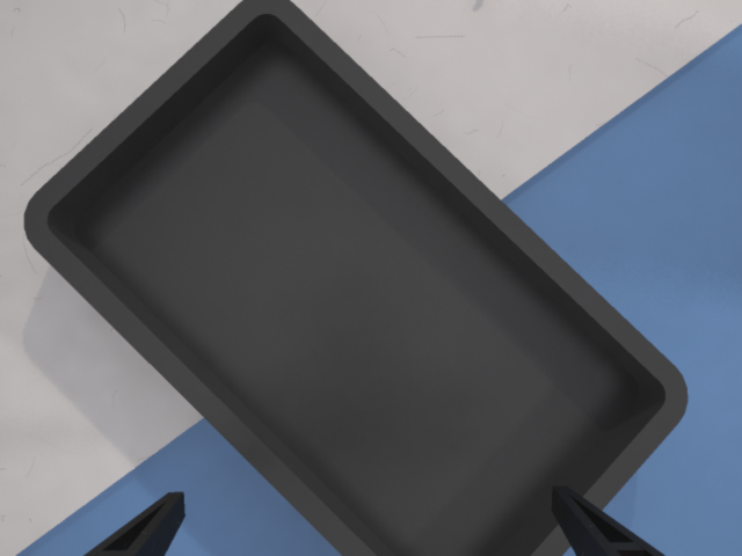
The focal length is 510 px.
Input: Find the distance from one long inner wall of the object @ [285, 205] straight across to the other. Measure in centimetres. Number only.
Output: 10.1
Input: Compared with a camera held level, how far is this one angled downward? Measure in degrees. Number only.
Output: 85
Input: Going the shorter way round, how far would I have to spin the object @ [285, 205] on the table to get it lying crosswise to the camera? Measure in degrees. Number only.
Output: 44
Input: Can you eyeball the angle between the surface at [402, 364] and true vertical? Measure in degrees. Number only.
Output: 90
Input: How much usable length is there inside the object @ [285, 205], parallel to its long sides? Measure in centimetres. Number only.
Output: 18.4
